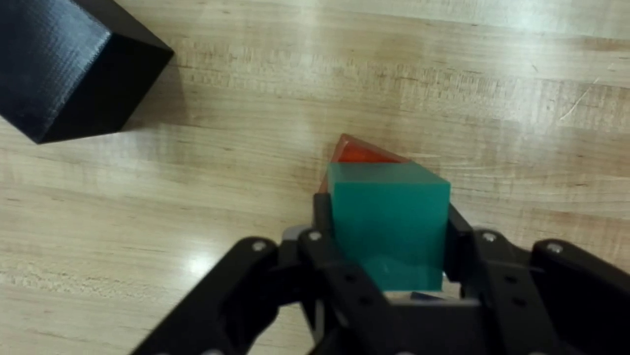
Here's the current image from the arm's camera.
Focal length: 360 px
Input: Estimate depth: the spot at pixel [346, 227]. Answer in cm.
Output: 14.0 centimeters
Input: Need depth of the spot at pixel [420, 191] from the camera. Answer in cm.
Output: 13.9 centimeters
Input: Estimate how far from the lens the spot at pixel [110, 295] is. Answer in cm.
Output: 26.4 centimeters
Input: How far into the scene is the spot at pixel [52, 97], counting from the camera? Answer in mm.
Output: 168 millimeters
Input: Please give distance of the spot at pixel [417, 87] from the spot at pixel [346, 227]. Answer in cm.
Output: 12.3 centimeters
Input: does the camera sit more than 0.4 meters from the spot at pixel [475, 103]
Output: No
